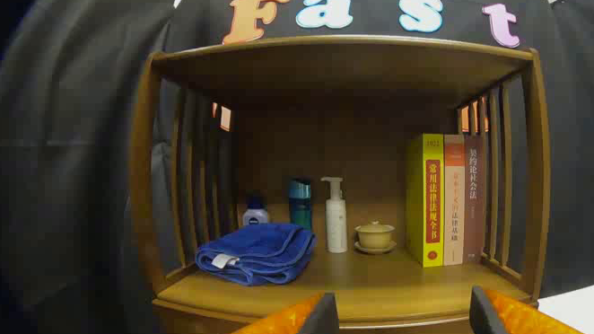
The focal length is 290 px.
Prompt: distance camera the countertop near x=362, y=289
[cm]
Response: 39.9cm

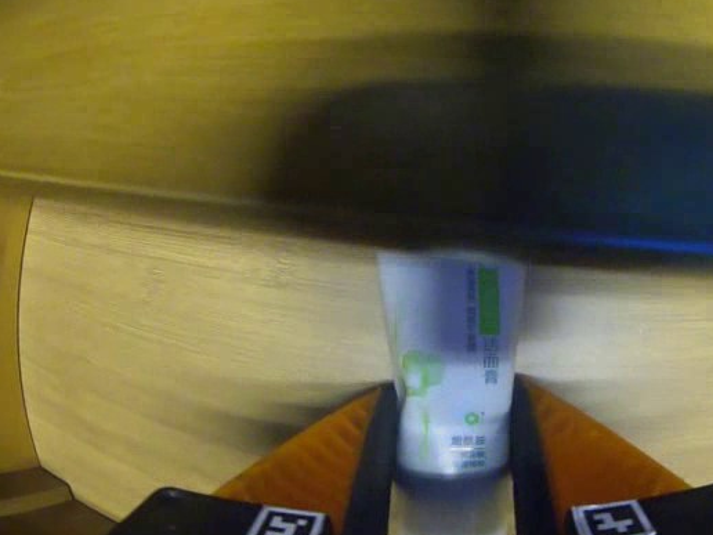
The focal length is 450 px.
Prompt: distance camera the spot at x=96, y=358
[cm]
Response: 19.9cm

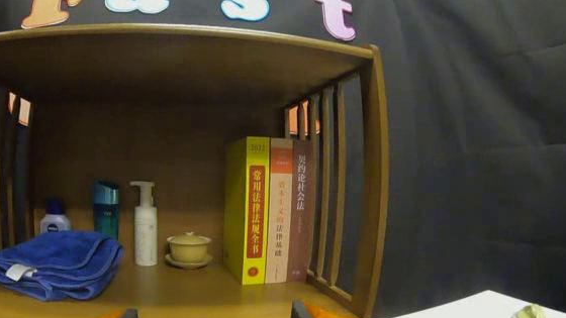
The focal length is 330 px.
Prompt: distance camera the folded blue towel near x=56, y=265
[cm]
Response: 35.0cm

